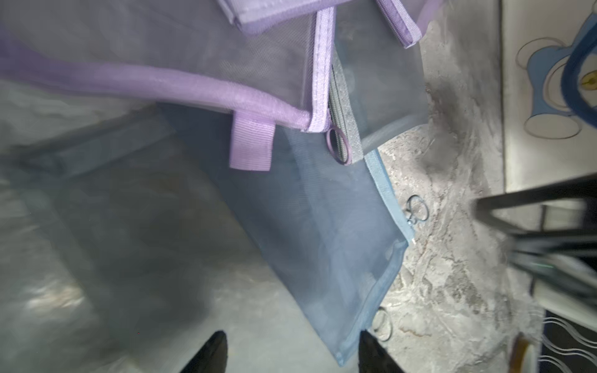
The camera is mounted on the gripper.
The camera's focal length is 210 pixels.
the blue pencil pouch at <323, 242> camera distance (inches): 5.6
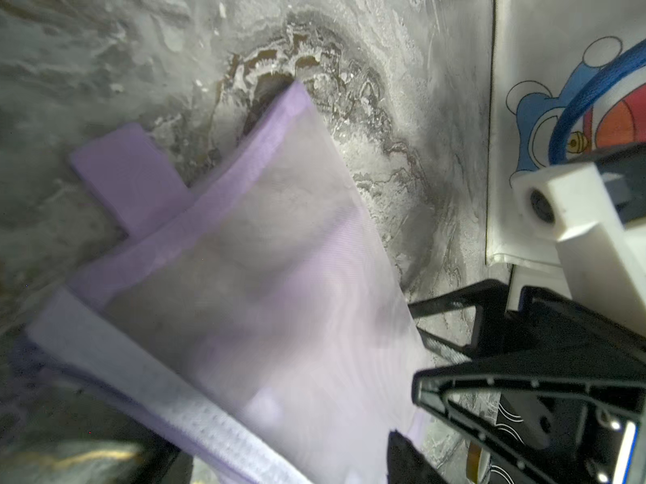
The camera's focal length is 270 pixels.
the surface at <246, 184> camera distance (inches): 3.7
